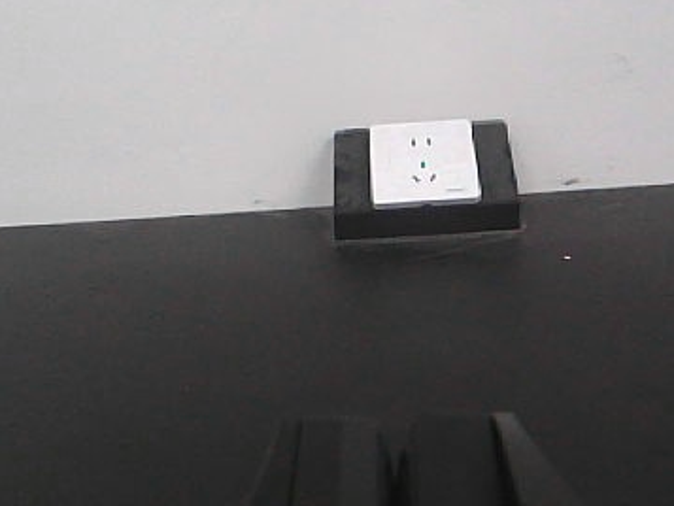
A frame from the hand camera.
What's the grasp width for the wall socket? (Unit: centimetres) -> About 8.4 cm across.
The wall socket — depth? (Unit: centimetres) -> Somewhere near 74.1 cm.
